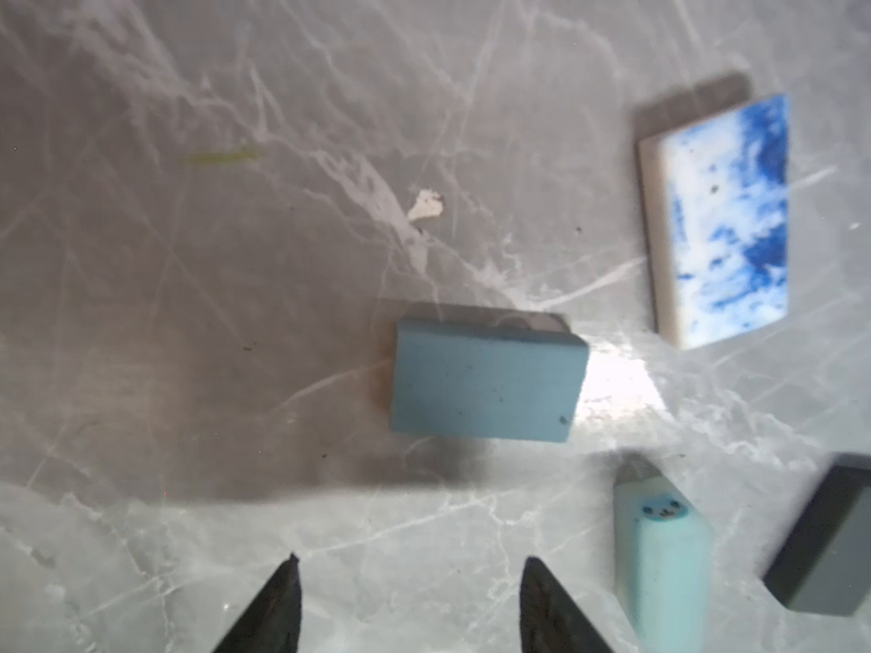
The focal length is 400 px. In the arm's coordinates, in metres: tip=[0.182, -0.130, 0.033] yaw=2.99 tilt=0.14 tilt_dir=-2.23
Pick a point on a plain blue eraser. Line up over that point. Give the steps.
Plain blue eraser: at (487, 373)
Going straight down, the gripper lands at: (409, 510)
Gap right in the image ≈ 0.018 m
Gap up in the image ≈ 0.044 m
Image right, in the arm's axes = (cos(yaw), sin(yaw)) = (cos(2.99), sin(2.99)) = (-0.989, 0.151)
Image up, in the arm's axes = (-sin(yaw), cos(yaw)) = (-0.151, -0.989)
Move = gap right × image right + gap up × image up = 0.018 × (-0.989, 0.151) + 0.044 × (-0.151, -0.989) = (-0.024, -0.041) m
Target = tip + move = (0.182, -0.130) + (-0.024, -0.041) = (0.158, -0.171) m
Distance to move = √((-0.024)² + (-0.041)²) = 0.048 m
Lined up to begin with (within 0.02 m)? 0.048 ≥ 0.02, so no
